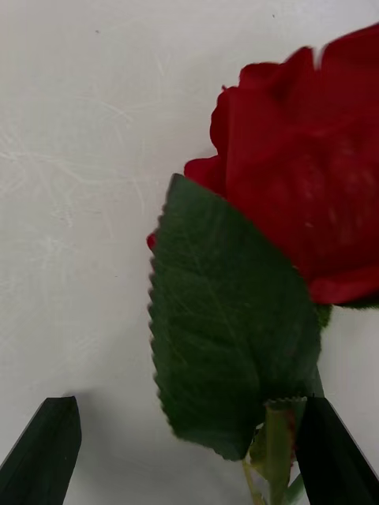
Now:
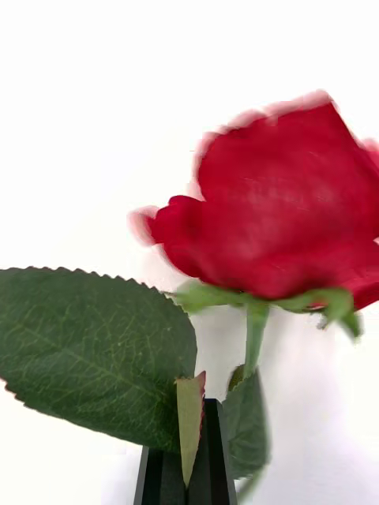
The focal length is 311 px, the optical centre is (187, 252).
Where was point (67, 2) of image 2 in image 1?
out of view
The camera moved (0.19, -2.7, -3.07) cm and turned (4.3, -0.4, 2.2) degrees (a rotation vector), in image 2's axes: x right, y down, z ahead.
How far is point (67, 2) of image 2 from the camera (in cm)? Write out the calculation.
Match in image 1: out of view, so can't triangulate
Depth by eye ≈ 17.1 cm
